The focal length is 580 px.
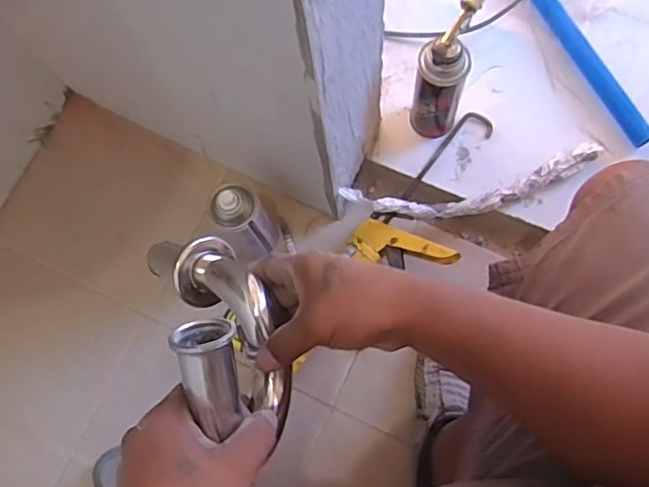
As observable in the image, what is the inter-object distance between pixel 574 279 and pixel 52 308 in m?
0.725

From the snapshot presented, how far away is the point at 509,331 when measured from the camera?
36.5 centimetres

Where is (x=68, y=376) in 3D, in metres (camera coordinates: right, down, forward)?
(-0.367, 0.192, 0.858)

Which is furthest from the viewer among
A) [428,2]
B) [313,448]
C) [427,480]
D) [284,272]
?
[428,2]

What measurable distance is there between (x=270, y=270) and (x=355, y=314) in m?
0.098

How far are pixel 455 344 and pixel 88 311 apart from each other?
650 mm

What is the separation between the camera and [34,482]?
0.835 metres

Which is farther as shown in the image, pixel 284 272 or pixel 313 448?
pixel 313 448

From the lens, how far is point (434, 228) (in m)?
0.872

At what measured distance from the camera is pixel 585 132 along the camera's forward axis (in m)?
0.869

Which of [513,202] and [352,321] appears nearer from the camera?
[352,321]

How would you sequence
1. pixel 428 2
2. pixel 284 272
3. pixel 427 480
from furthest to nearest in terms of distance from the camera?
pixel 428 2
pixel 427 480
pixel 284 272

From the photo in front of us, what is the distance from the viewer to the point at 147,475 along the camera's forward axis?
0.327m

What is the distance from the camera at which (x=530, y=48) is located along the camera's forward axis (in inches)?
34.99

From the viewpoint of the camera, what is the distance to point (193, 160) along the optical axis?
0.920 meters

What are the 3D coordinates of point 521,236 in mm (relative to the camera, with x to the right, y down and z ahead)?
(294, -10, 856)

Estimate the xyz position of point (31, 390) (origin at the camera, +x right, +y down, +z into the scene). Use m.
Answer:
(-0.419, 0.211, 0.858)

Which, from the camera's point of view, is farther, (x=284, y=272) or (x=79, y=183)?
(x=79, y=183)

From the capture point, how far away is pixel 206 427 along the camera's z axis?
36.0cm

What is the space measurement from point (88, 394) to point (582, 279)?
0.696m

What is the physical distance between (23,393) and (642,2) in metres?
1.117

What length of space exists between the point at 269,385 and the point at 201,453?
0.114 m

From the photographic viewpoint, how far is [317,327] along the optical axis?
0.393 metres
